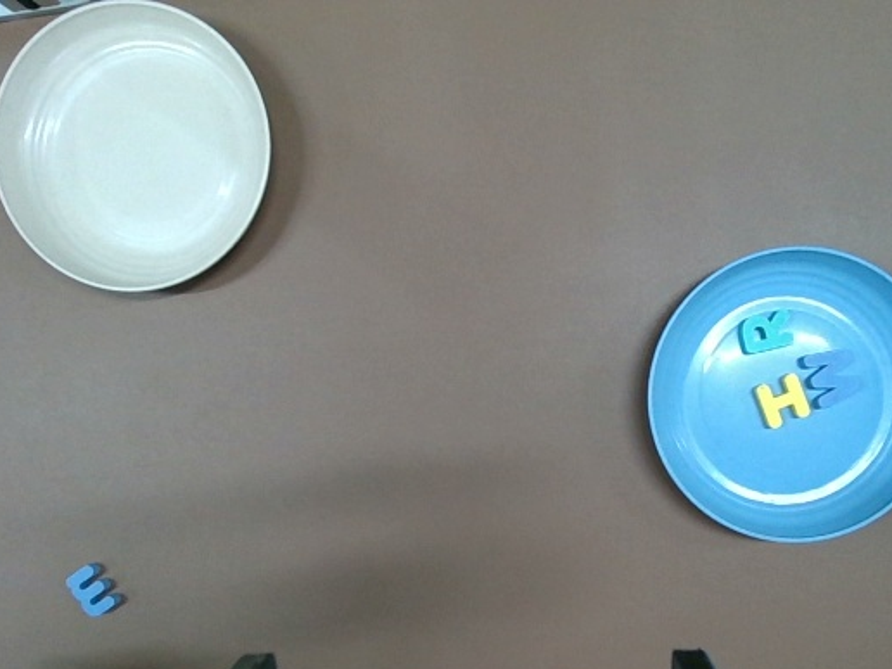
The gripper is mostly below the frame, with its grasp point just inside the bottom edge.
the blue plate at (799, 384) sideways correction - 20.6 cm right
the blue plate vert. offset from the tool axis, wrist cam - 4.8 cm up
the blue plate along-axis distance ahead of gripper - 30.2 cm
